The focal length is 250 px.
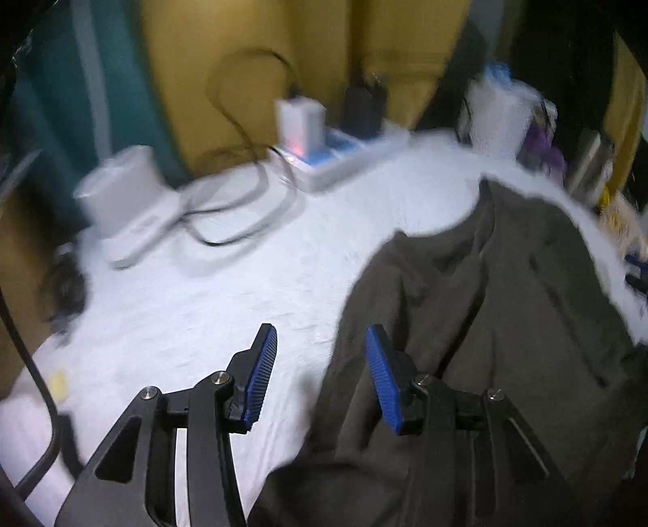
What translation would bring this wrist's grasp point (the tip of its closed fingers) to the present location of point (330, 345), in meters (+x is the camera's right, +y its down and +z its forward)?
(0.005, 0.015, 0.026)

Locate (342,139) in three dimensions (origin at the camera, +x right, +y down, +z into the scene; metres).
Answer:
(0.023, -0.154, 0.267)

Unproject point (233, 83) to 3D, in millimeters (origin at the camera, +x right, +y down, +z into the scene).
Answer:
(-88, -183, 183)

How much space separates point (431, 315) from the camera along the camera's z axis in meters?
0.157

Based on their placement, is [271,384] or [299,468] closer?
[299,468]

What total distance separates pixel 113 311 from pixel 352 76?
36.9cm

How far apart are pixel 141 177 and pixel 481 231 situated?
1.143ft

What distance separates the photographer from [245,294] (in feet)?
0.577

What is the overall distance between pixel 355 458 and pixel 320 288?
118mm

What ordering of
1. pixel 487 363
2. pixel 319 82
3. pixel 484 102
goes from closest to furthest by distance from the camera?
pixel 487 363, pixel 319 82, pixel 484 102

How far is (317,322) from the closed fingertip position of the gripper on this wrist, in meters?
0.036

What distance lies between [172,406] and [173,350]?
0.322ft

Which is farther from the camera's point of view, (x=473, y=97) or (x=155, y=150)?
(x=473, y=97)

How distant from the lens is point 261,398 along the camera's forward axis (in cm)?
8.2

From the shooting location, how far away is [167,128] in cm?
19.8

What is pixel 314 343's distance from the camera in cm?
15.7

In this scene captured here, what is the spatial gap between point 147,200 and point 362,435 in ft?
0.924

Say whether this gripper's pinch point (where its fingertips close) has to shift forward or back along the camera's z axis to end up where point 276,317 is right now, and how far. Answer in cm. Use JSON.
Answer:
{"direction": "forward", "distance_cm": 3.7}

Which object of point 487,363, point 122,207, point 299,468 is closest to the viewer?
point 299,468

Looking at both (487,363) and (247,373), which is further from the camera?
(487,363)

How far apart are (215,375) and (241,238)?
0.491ft

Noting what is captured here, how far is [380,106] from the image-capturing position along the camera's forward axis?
236 mm

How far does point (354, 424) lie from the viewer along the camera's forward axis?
0.111m

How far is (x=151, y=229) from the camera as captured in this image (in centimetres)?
19.8

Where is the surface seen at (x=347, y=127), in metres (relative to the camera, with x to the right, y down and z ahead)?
(0.030, -0.173, 0.267)

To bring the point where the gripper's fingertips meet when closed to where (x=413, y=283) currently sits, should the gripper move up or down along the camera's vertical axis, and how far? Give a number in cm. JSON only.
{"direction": "up", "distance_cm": 2.4}

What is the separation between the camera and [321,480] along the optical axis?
97 millimetres
